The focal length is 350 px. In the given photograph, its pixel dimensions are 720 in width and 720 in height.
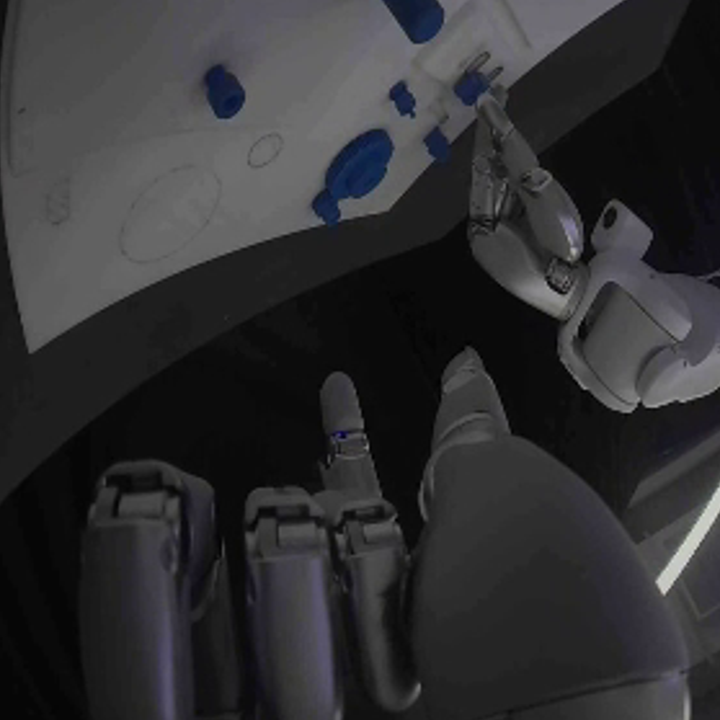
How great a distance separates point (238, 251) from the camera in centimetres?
28.8

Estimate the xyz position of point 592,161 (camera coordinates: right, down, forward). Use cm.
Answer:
(82.9, -65.9, 107.4)

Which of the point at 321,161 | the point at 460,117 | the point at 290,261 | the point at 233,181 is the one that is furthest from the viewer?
the point at 290,261

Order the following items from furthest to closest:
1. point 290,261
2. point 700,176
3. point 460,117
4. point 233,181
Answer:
point 700,176, point 290,261, point 460,117, point 233,181

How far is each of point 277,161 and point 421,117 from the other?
0.457ft

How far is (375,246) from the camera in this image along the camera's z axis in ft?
1.86

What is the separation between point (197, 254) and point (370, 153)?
0.14m

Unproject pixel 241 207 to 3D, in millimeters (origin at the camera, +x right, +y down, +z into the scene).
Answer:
(-84, -87, 236)

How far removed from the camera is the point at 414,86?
0.24m

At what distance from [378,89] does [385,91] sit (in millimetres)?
10

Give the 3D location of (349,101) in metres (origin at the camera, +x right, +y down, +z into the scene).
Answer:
(-0.012, -0.136, 0.213)

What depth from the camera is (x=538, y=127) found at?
48.8cm

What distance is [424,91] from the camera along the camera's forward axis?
250 mm

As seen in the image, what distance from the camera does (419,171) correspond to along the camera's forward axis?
397 millimetres

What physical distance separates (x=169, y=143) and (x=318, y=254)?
0.29 metres

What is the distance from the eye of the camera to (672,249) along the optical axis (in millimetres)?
941

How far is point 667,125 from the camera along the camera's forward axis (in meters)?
0.87

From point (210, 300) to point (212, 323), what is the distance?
0.05 metres

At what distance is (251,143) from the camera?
0.623 feet

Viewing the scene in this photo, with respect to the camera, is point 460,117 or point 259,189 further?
point 460,117

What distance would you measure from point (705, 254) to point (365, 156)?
138.0 cm

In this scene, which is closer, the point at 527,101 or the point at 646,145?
the point at 527,101

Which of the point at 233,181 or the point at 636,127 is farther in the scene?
the point at 636,127
